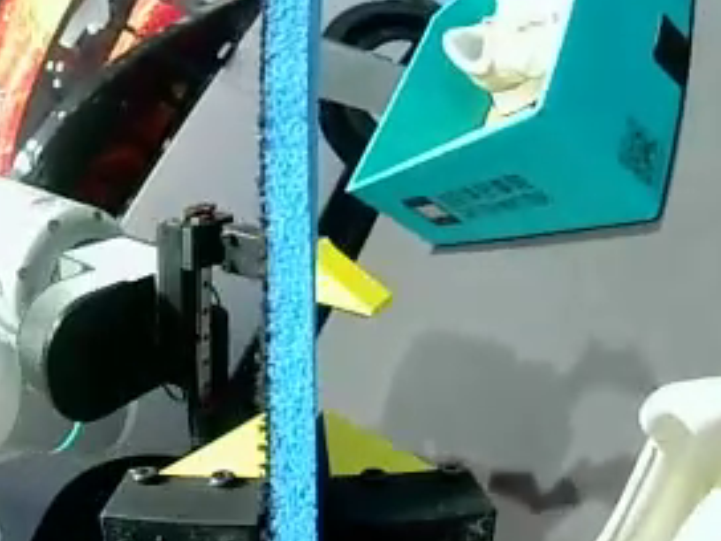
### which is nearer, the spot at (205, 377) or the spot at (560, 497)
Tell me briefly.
The nearer one is the spot at (205, 377).

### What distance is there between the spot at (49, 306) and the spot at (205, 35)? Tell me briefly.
Roughly 263.9 cm.

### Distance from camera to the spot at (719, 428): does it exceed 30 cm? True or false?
false

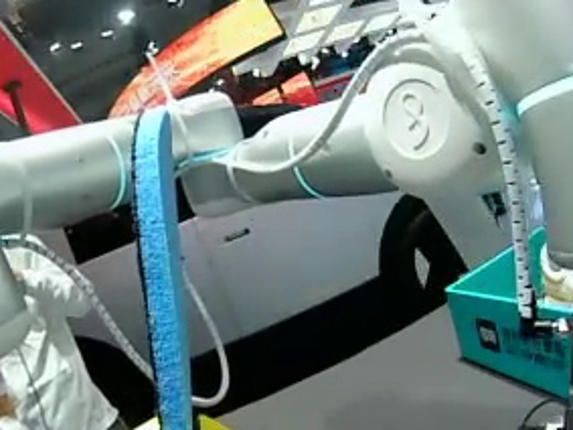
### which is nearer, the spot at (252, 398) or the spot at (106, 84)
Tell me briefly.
The nearer one is the spot at (252, 398).

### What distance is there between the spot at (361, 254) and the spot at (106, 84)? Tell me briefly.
Roughly 552.5 cm.

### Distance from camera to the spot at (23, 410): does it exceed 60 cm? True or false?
true

